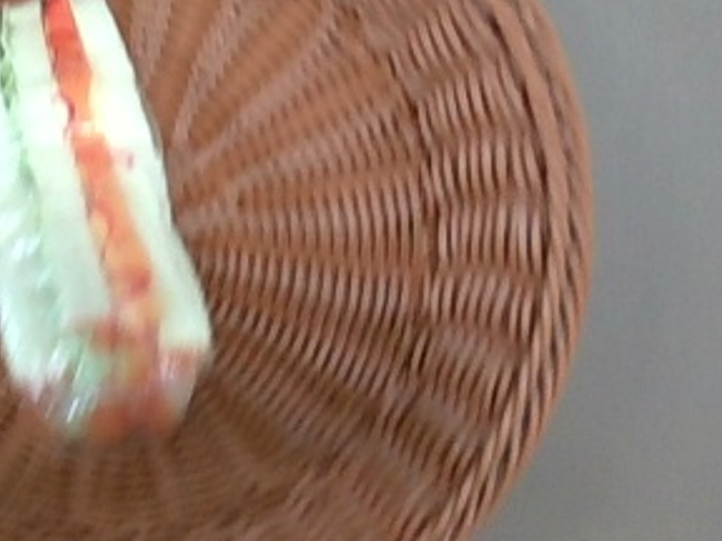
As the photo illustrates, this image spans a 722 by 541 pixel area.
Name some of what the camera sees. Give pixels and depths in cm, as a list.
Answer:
- basket (392, 284): 34.4 cm
- sandwich (78, 221): 24.2 cm

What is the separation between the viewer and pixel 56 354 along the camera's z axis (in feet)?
0.751

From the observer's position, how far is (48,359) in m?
0.231

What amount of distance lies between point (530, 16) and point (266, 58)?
8.5cm

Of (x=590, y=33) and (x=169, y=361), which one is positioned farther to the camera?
(x=590, y=33)

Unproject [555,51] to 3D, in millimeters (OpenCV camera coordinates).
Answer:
(56, -65, 302)

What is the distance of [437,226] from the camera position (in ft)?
1.117

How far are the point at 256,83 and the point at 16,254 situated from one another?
0.114 metres

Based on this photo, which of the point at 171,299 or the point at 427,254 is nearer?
the point at 171,299

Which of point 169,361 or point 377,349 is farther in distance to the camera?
point 377,349

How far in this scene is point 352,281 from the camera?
34.2 cm

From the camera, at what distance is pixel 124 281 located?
232 millimetres

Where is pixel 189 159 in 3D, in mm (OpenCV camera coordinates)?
(-59, -38, 326)

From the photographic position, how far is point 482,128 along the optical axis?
12.59 inches

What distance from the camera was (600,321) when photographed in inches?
14.76

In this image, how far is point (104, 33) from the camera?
0.919 feet

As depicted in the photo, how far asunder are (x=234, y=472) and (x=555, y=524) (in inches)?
4.99

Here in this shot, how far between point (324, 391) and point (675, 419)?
0.135 metres
